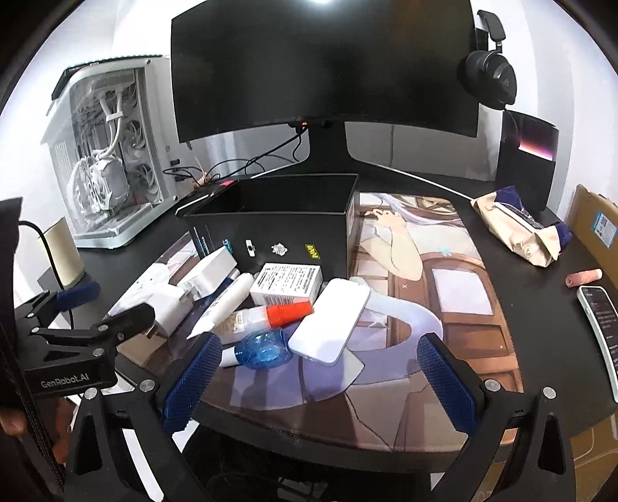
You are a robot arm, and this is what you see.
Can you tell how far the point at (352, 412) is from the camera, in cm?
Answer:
13.0cm.
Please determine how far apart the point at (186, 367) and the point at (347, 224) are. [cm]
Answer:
16.2cm.
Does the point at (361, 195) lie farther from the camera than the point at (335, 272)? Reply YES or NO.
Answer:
YES.
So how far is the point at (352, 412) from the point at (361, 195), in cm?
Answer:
35.8cm.
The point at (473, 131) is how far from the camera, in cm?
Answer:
29.3cm.
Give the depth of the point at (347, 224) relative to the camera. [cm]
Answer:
19.8cm.
